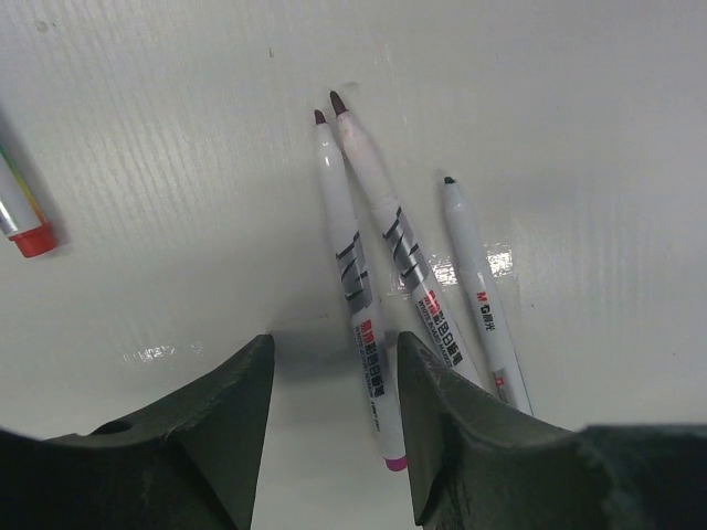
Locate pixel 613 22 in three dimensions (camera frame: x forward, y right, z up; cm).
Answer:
(12.6, 7.6, 7.3)

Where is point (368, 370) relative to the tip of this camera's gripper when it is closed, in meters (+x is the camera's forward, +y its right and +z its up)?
(0.002, 0.011, -0.011)

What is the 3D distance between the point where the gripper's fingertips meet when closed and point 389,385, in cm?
2.7

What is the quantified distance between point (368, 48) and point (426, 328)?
3.53 inches

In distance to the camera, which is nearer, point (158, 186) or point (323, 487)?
point (158, 186)

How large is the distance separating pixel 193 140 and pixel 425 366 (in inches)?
3.63

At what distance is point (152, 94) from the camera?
0.397 feet

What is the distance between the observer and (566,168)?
139 mm

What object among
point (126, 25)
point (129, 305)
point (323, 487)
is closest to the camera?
point (126, 25)

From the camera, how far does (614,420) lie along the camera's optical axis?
0.176 meters

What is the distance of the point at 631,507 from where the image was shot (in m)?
0.031

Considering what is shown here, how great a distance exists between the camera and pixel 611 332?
0.162m

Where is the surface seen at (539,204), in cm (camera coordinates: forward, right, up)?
(14.2, 6.0, 2.1)

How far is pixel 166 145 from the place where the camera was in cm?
12.6

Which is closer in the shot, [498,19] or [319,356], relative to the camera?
[498,19]

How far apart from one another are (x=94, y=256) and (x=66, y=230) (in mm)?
11

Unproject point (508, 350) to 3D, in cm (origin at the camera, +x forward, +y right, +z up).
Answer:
(15.2, 5.3, -2.9)

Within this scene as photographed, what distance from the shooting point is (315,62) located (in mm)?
122

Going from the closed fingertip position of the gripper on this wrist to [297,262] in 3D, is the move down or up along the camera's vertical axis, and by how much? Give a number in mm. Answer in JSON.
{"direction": "up", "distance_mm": 27}

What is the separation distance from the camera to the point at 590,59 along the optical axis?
12.9 centimetres

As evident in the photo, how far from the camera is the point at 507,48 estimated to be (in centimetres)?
12.6

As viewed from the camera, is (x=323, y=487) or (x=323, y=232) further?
(x=323, y=487)

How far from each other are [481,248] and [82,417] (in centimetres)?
15.2

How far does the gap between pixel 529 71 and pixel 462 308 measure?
0.079 metres

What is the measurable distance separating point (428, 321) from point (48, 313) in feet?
0.411

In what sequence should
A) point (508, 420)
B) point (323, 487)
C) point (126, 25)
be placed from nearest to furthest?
point (508, 420), point (126, 25), point (323, 487)

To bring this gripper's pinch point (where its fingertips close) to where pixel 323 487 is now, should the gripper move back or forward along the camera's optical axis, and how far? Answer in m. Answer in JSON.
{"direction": "forward", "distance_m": 0.025}
